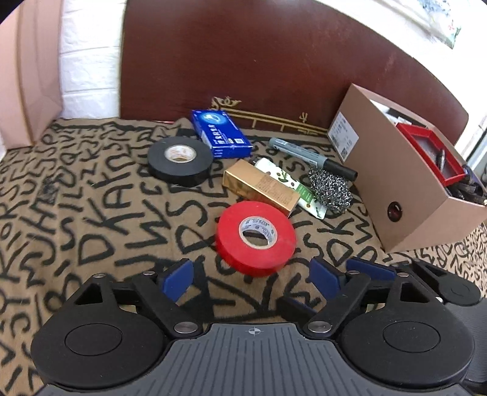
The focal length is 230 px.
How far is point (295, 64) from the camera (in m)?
0.309
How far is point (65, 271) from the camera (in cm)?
14.2
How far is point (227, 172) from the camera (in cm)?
24.0
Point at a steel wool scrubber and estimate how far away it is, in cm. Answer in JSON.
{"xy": [331, 189], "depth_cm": 25.4}
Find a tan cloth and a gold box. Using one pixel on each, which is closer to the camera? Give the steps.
Tan cloth: pixel (76, 213), depth ~ 17.8 cm
Gold box: pixel (262, 186), depth ~ 23.8 cm
Comparison: 17.8 < 23.8
Closer: tan cloth
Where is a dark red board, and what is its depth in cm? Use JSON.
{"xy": [259, 61], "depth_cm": 30.1}
